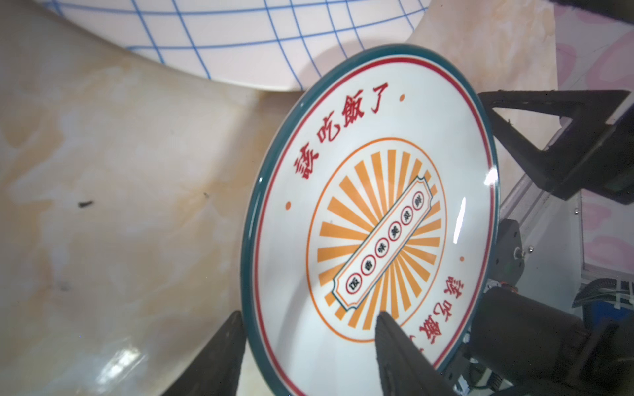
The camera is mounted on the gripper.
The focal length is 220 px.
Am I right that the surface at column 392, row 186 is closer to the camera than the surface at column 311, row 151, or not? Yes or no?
No
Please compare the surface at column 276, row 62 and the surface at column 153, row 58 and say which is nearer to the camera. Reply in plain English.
The surface at column 153, row 58 is closer.
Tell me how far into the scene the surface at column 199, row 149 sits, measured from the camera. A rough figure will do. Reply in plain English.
Approximately 9 centimeters.
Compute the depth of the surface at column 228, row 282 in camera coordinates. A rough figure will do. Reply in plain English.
It's about 10 centimeters away.
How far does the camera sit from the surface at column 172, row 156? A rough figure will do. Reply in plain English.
I'd estimate 9 centimeters.
